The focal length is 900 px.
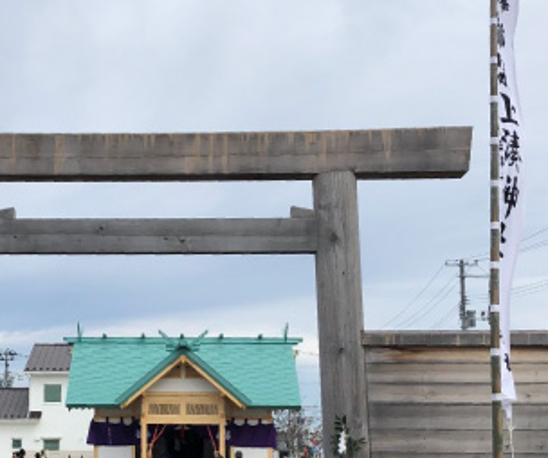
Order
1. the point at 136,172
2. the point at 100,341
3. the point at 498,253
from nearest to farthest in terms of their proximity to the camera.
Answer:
the point at 498,253 < the point at 136,172 < the point at 100,341

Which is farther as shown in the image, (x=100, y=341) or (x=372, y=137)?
(x=100, y=341)

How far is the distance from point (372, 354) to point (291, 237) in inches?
60.6

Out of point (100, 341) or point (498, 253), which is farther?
point (100, 341)

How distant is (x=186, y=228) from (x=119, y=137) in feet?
4.05

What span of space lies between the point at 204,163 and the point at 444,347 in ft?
10.7

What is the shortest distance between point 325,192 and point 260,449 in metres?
21.5

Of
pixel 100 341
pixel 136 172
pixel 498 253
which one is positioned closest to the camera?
pixel 498 253

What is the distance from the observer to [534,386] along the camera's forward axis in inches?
382

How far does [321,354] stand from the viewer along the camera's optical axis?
31.7ft

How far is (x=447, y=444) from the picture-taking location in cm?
949

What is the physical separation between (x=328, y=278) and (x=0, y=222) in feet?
12.0

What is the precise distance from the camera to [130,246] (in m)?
9.83

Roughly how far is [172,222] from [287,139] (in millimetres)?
1554

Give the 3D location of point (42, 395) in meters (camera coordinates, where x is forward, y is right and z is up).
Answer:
(45.31, -12.02, -8.64)

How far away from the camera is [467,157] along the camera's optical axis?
9.98m

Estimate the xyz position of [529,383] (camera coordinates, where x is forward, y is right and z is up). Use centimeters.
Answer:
(973, 268, -164)

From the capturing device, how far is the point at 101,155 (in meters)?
9.87

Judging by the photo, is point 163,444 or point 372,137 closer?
point 372,137

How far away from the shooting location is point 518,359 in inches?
386

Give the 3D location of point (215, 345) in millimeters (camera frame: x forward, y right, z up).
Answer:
(32430, -2119, -4218)

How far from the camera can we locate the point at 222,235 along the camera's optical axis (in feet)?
32.6

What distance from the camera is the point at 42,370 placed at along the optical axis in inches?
1772
